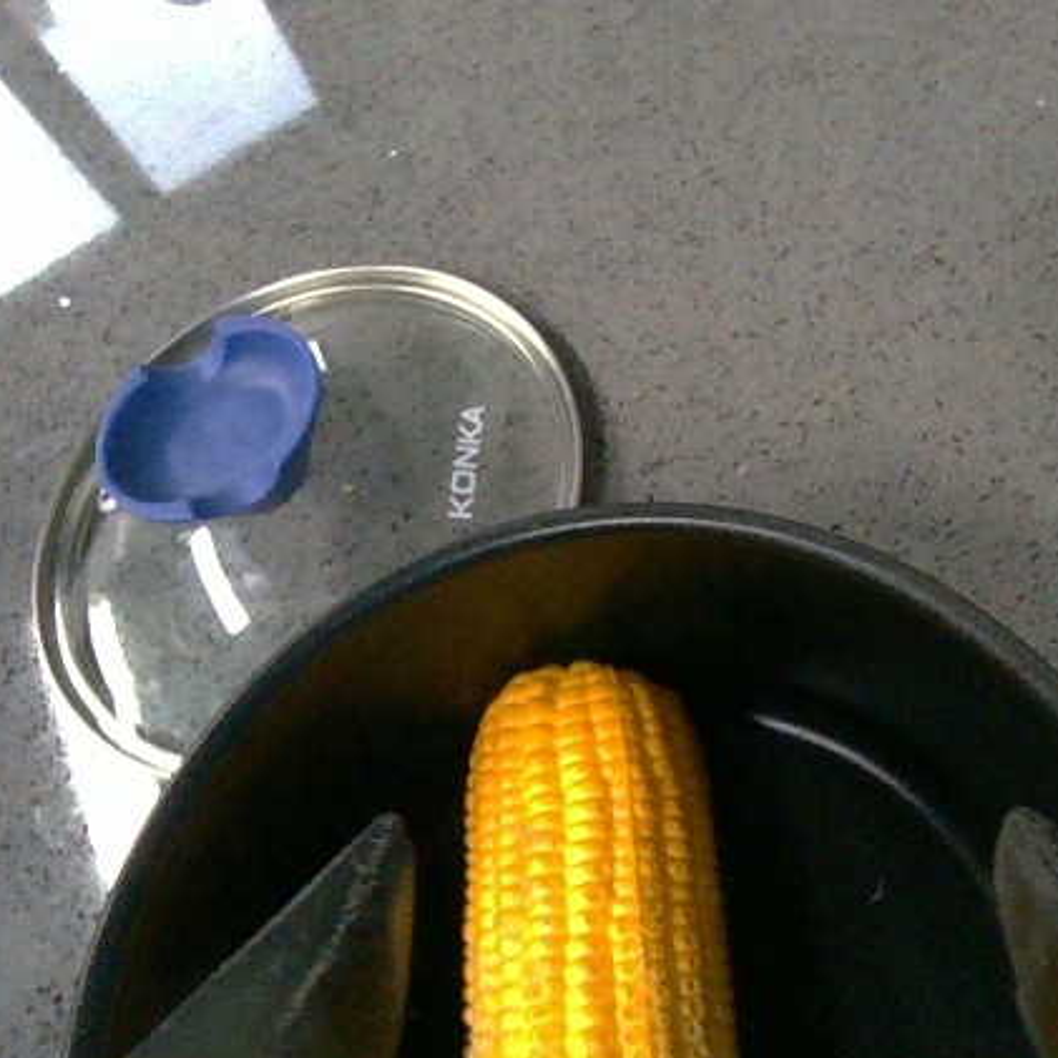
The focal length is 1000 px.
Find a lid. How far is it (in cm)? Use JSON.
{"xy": [252, 478], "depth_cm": 22.9}
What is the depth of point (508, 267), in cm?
32.1
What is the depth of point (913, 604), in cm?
14.7
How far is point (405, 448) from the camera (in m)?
0.292
